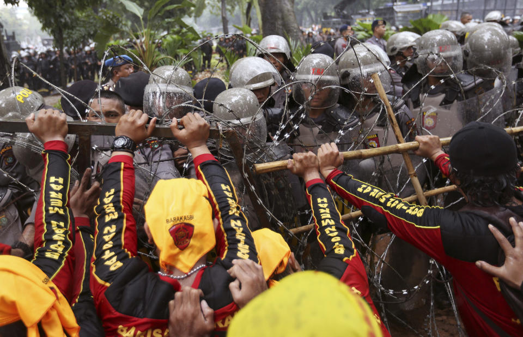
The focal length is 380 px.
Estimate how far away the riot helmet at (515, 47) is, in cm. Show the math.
Edges: (509, 35), (513, 56)
Actual size ~ 33.8 cm
Size in the image = sqrt((513 - 509)**2 + (56 - 35)**2) = 21 px
Depth = focal length * actual size / size in the image = 380 * 33.8 / 21 = 611.6 cm
